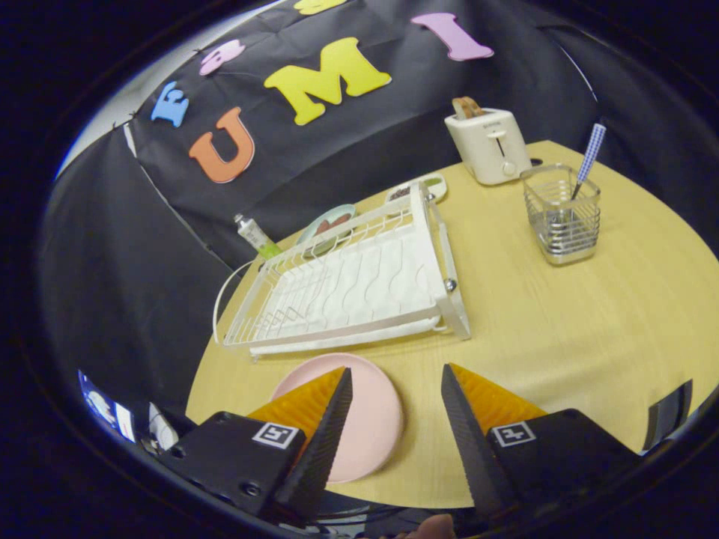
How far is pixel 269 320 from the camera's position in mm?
485

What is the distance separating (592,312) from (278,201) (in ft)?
3.125

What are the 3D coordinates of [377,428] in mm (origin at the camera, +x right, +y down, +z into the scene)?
(9, 184, 193)

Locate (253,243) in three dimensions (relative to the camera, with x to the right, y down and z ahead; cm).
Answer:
(-31.5, -8.7, 66.0)

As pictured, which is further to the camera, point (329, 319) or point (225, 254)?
point (225, 254)

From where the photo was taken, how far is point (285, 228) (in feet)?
3.066

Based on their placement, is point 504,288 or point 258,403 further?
point 258,403

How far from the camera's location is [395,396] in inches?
8.09

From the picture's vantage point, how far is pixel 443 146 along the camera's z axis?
0.636 meters

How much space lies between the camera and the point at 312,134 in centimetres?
66.1

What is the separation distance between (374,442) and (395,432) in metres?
0.030

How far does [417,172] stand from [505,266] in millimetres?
572

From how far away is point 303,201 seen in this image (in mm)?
845

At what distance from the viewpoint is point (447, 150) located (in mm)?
643

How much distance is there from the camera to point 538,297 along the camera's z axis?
0.211 m

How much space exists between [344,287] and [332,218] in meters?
0.399

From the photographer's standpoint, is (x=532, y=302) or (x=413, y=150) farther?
(x=413, y=150)

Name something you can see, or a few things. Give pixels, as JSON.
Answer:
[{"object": "spoon", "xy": [590, 158]}, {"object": "basket", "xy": [562, 214]}]
